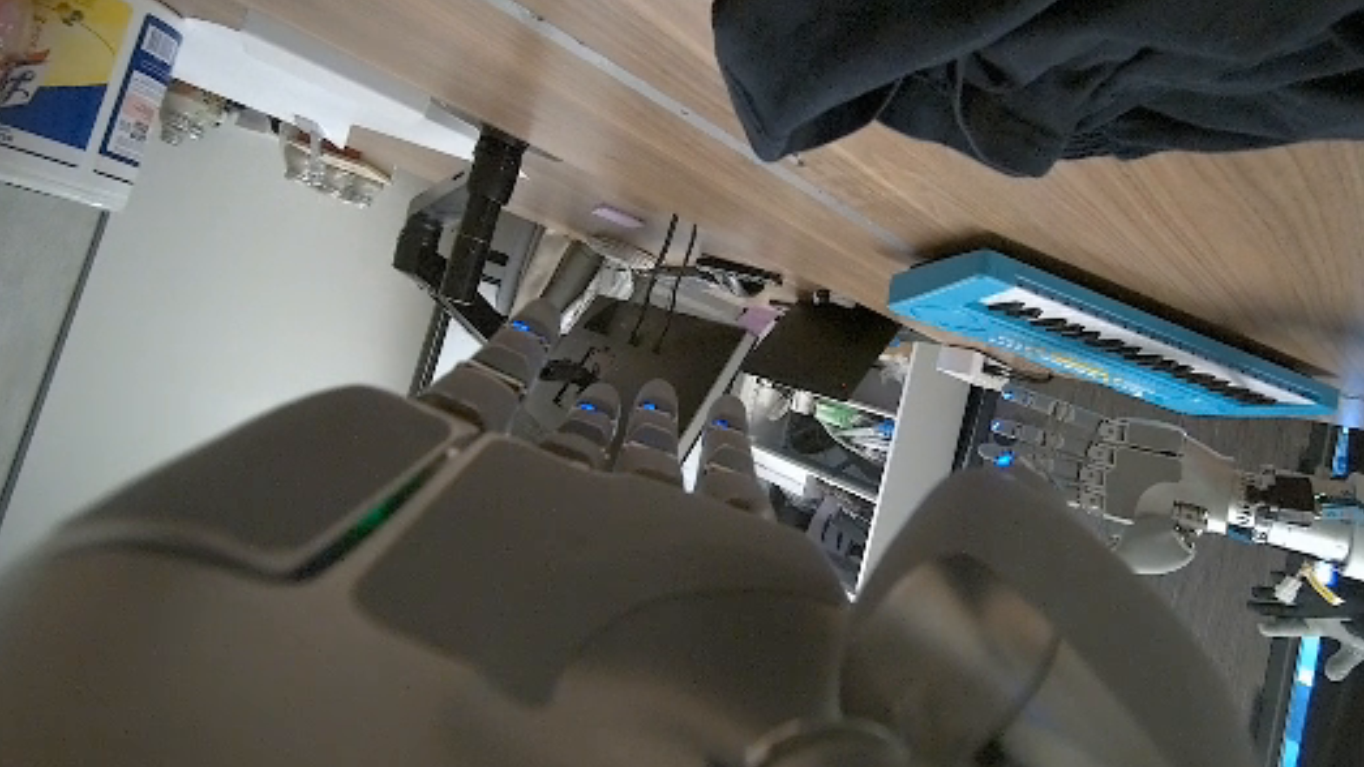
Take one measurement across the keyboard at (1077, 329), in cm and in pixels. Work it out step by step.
Actual size ≈ 43.7 cm
Endpoints: (910, 270), (1313, 414)
Size in the image = √((1313 − 910)² + (414 − 270)²) = 428 px
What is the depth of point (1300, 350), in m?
0.518
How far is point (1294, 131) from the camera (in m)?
0.203
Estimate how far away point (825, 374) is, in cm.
102.7
